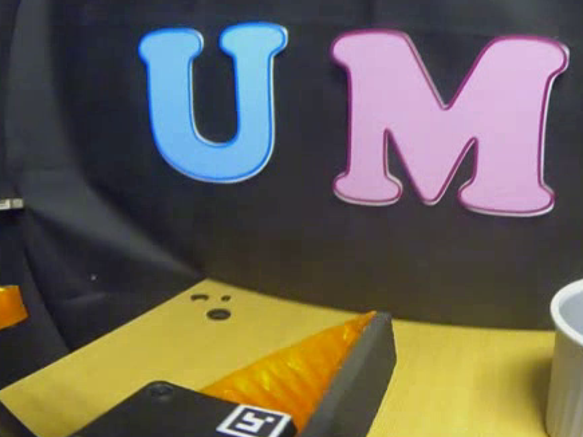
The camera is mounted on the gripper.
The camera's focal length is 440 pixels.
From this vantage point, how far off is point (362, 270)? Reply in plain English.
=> Looks like 79.9 centimetres.
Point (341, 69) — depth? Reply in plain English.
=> Somewhere near 64.5 centimetres.
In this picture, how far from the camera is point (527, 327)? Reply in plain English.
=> Somewhere near 73.3 centimetres.
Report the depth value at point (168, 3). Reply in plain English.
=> Roughly 72.2 centimetres from the viewpoint.
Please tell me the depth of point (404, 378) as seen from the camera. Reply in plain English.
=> The camera is 69.0 centimetres from point (404, 378).
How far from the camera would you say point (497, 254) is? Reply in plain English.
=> Estimated at 67.1 centimetres.
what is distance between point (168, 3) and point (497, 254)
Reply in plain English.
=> The distance is about 80.3 centimetres.
